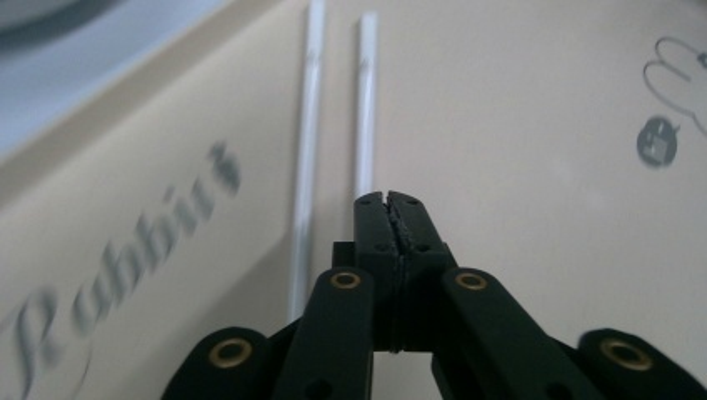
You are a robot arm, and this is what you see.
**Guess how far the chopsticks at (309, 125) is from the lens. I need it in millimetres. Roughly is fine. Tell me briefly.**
150 millimeters or so.

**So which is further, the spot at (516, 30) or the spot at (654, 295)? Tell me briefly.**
My answer is the spot at (516, 30).

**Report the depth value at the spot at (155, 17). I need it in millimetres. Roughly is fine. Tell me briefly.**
It's about 162 millimeters away.

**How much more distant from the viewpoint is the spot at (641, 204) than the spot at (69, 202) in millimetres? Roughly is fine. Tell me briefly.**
The spot at (641, 204) is farther by 31 millimeters.

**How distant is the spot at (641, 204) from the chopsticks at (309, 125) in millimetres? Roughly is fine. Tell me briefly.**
They're about 149 millimeters apart.

